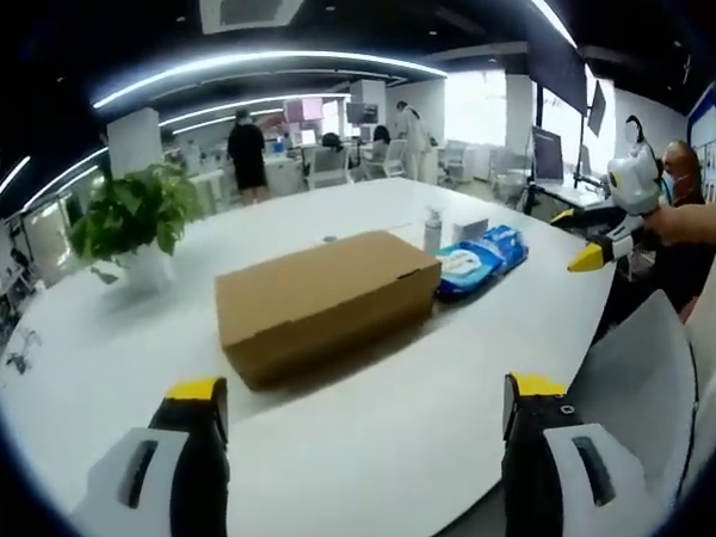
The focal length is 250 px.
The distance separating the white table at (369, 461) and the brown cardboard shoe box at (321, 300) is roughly 7.2 in.
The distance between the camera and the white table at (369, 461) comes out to 7.7 in.
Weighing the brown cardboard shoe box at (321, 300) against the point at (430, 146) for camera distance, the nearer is the brown cardboard shoe box at (321, 300).
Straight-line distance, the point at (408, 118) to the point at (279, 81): 145.7 in.
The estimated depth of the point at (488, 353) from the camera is 11.7 in.
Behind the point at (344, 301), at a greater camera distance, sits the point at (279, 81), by 168.7 in.
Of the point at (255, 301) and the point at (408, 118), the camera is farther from the point at (408, 118).
